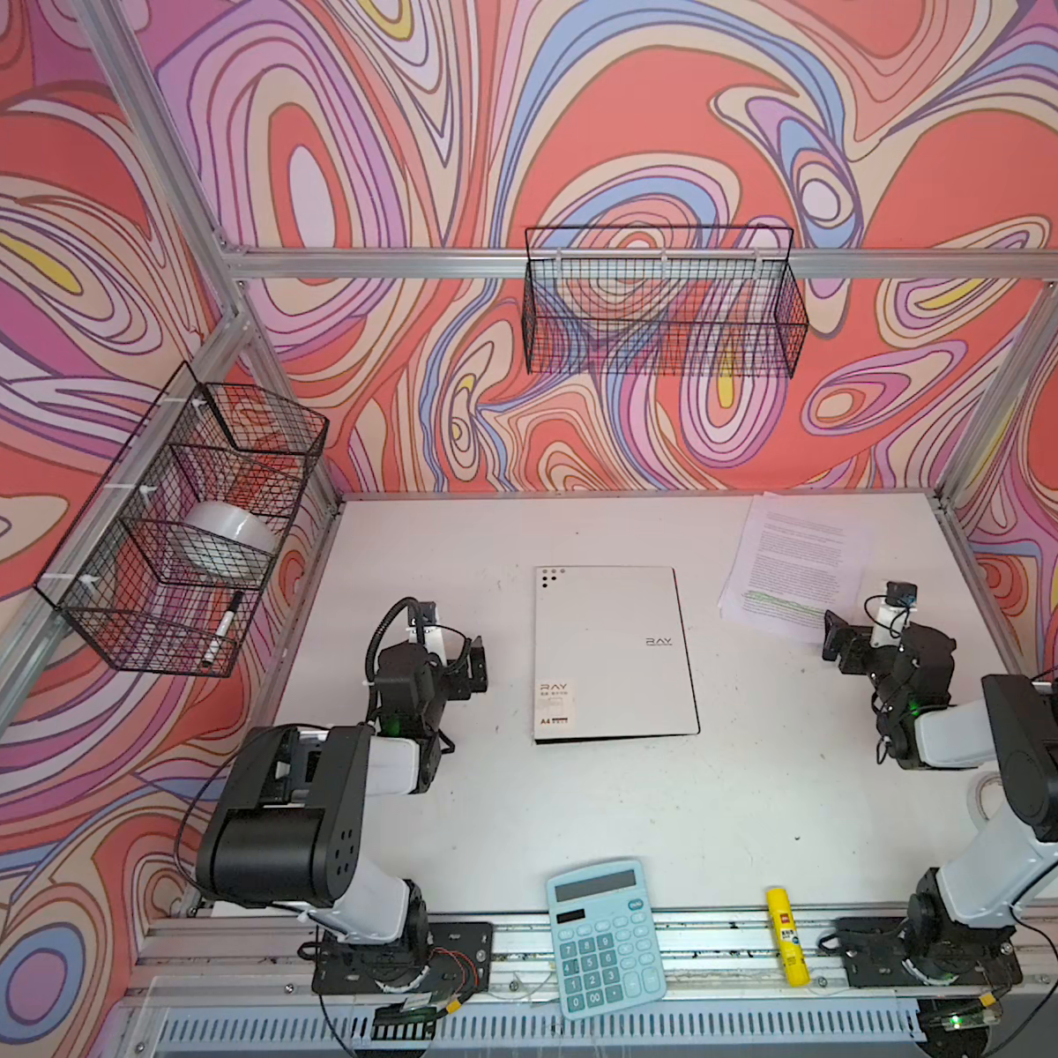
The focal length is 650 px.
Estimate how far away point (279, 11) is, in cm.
72.6
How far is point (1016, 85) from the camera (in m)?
0.789
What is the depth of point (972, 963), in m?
0.692
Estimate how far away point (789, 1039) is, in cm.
70.4
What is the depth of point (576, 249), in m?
0.934
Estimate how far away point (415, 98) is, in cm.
79.7
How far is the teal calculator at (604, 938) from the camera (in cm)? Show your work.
Physical size ≈ 11.9 cm
Edges: (553, 946), (655, 930)
Size in pixels = sqrt((655 - 553)^2 + (946 - 930)^2) = 103 px
Depth = focal length * physical size / size in pixels = 650 * 11.9 / 103 = 75.1 cm
